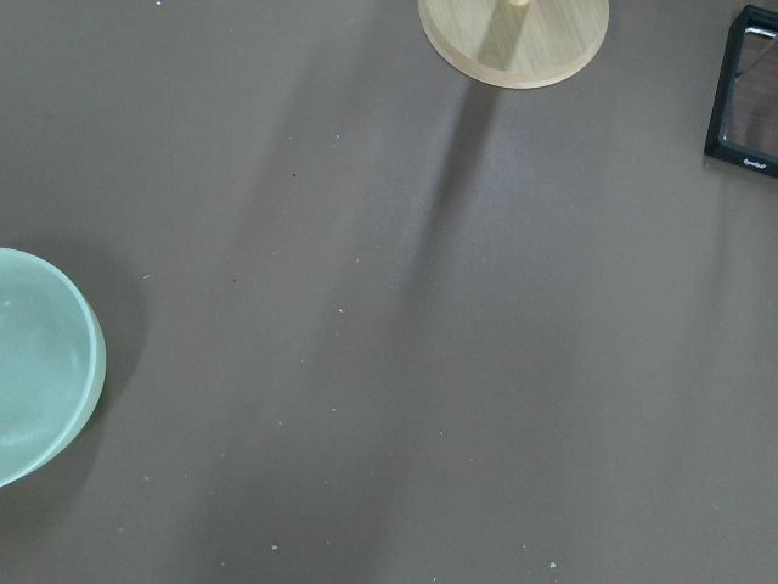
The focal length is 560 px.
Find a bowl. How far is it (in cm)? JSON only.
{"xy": [52, 346], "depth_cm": 35.5}
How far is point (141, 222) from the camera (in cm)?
38.7
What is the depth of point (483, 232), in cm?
39.4
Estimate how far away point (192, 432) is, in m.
0.350
